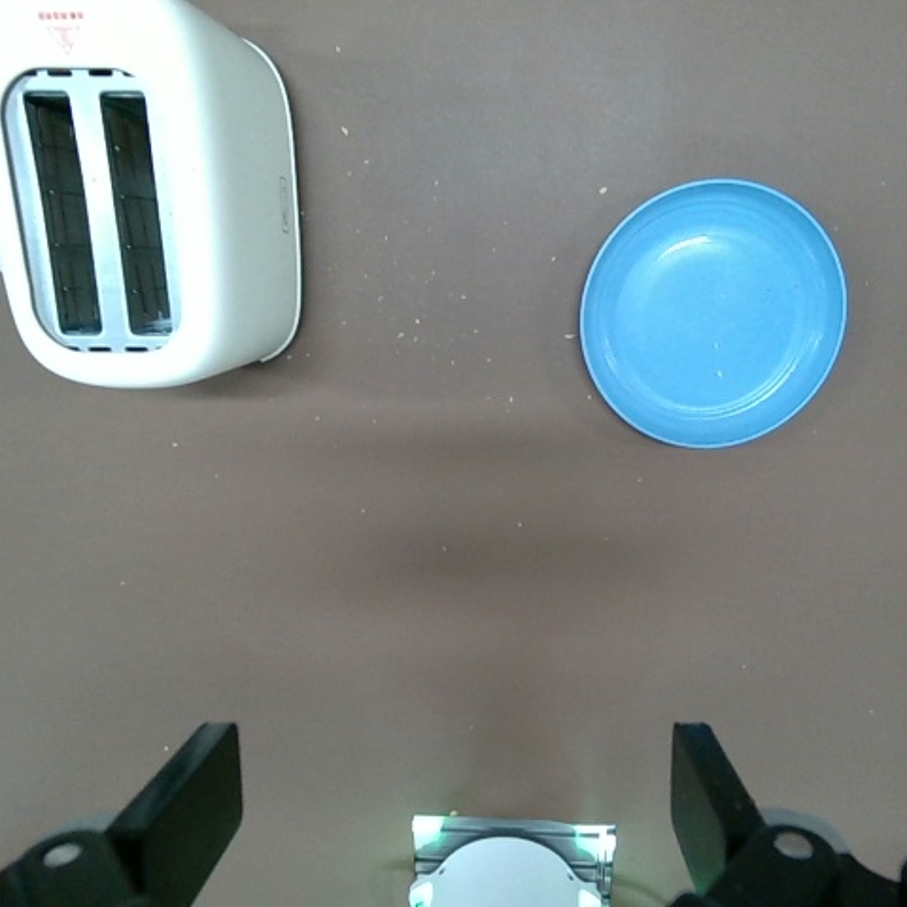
Which side of the image would the white two-slot toaster at <133, 186> move toward on its way to the blue plate at <715, 312>, the left or the right?
Answer:
Right.
At a 10 centimetres opening, is the blue plate at <715, 312> too wide for the gripper fingers? Answer yes or no.
Answer:
Yes.
